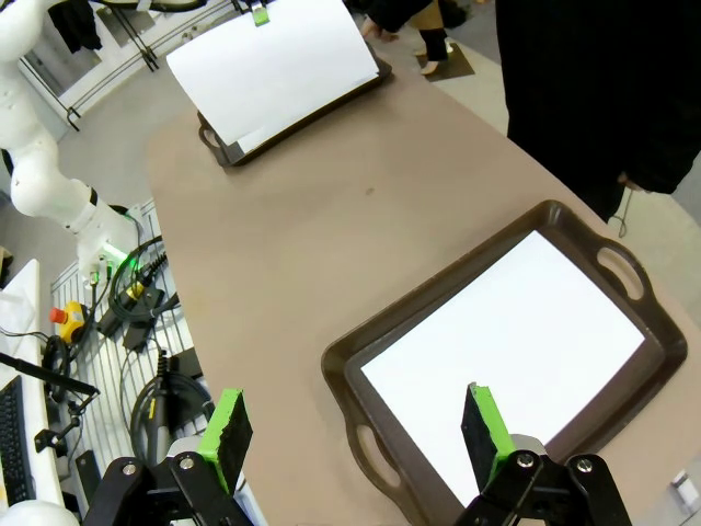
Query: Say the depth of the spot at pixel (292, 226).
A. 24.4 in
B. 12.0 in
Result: A
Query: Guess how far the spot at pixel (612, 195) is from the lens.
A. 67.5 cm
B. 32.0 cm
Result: A
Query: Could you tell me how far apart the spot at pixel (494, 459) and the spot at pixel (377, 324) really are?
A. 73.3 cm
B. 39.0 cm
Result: B
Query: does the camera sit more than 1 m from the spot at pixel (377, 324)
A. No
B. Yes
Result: A
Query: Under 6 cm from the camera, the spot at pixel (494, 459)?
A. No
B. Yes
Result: A
